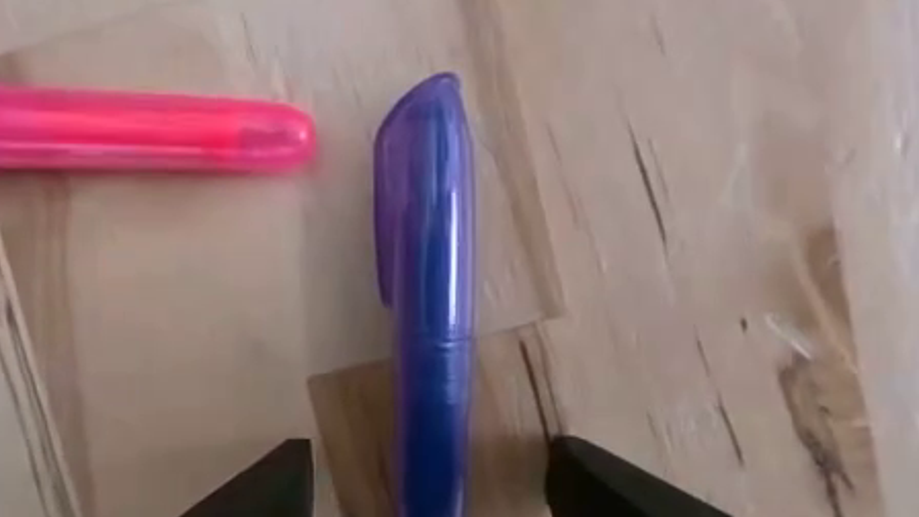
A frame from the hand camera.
How much should the end effector move right or left, up or down, and forward or back to get to the pink marker at (17,120)? -> Left: 0.062m, up: 0.053m, forward: 0.004m
In the robot's wrist image, does the tool tip move up or down to aim at the purple marker at (425,349)? -> Up
For the purple marker at (425,349), what's the left/right correction for the gripper? -> Left: 0.004m
How far off is the purple marker at (425,349) from whoever took this picture? -> 0.091m
